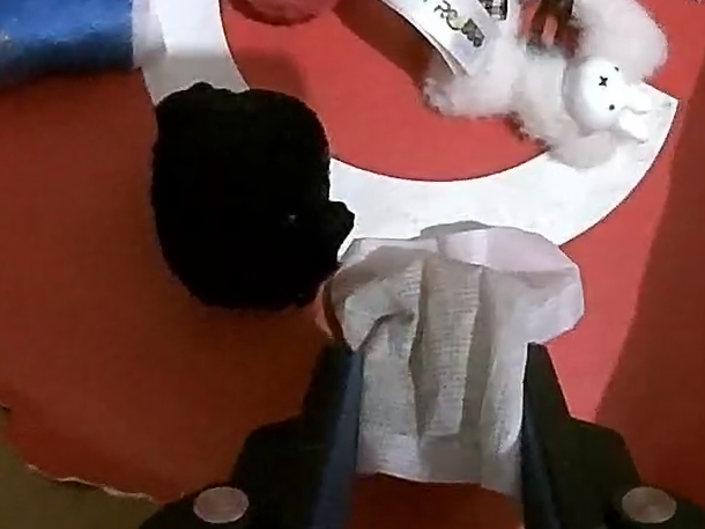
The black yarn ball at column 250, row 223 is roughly 33 mm across.
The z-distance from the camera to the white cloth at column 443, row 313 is 120 mm.
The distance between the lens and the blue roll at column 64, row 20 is 127 mm.
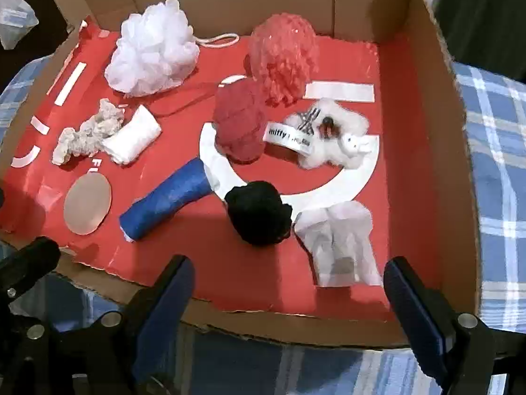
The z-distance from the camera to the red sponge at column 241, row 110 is 192 mm.
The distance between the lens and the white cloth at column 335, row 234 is 163 mm.
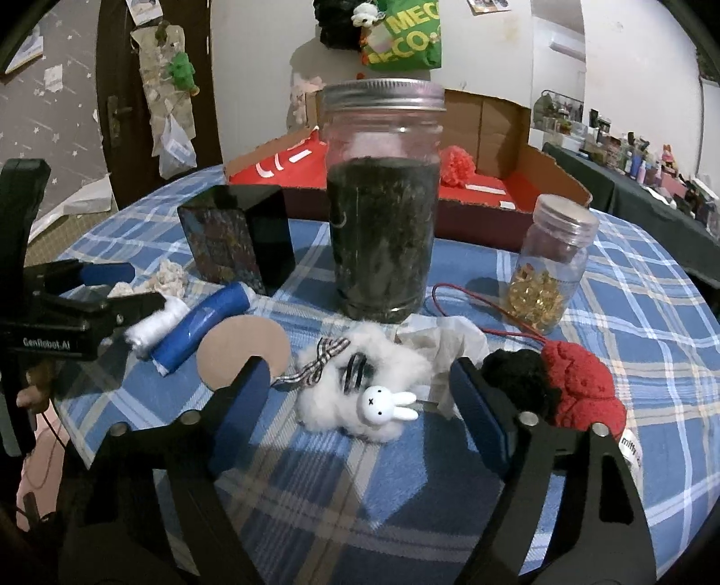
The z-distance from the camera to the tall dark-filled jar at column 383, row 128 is 95 mm.
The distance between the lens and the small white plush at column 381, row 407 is 97 mm.
